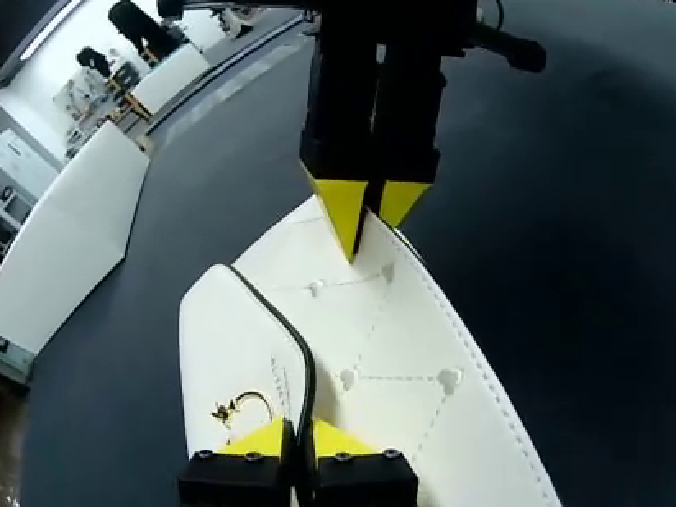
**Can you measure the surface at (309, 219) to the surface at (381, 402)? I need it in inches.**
The distance from the surface at (309, 219) to the surface at (381, 402) is 4.4 in.

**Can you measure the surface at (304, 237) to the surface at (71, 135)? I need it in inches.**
The distance from the surface at (304, 237) to the surface at (71, 135) is 243.6 in.

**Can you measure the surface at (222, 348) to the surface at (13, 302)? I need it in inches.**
The distance from the surface at (222, 348) to the surface at (13, 302) is 19.7 in.

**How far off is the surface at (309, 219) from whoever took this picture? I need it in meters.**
Measured from the camera, the surface at (309, 219) is 0.193 m away.

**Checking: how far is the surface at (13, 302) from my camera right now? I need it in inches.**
From where the picture was taken, the surface at (13, 302) is about 14.6 in away.

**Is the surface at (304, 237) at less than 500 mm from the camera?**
yes

